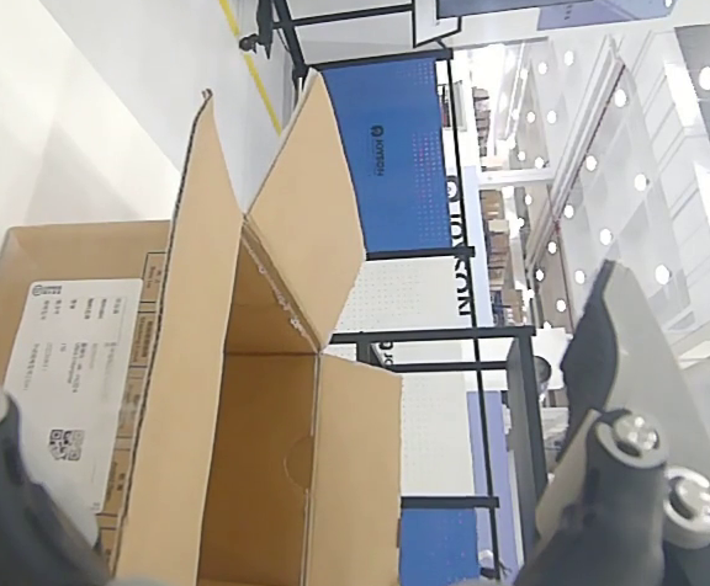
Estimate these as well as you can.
point (164, 54) depth value (metres): 2.02
camera-to-point (671, 101) distance (metres): 5.42
additional distance point (565, 259) beyond point (386, 249) (metres): 2.76
Euclidean distance point (236, 65) to point (164, 54) (metres): 0.82
d(point (386, 249), point (305, 56)) (metres): 1.56
viewer distance to point (236, 65) (metres): 2.79
point-to-point distance point (374, 374)–point (565, 259) (metres): 6.11
depth of point (305, 56) (metres): 4.02
